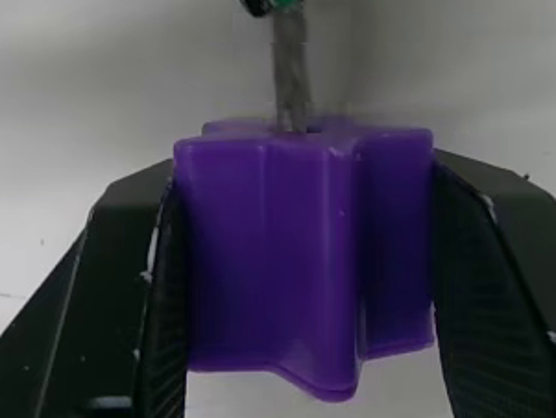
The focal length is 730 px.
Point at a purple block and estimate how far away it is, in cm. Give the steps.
Position in the image: (300, 250)
Edge pixels: (303, 134), (303, 391)
Span in the image = 391 − 134 = 257 px
Real span ≈ 2.9 cm
Depth = focal length × real span / span in the image = 730 × 2.9 / 257 = 8.2 cm
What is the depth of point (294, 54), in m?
0.10
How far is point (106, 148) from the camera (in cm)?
10.7
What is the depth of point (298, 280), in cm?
8.1
